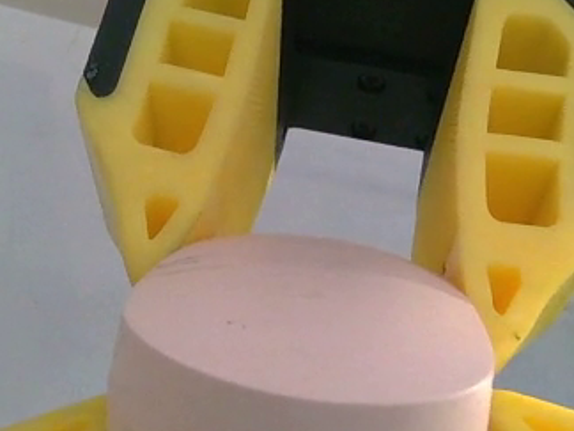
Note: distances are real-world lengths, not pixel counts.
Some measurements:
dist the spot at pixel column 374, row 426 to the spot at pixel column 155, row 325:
24 millimetres
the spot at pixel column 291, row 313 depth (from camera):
75 millimetres
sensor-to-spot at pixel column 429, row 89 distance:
152 millimetres
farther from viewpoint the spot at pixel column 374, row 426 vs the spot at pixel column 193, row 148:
The spot at pixel column 193, row 148
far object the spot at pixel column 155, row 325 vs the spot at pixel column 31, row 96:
The spot at pixel column 31, row 96
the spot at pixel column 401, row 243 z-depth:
516 millimetres
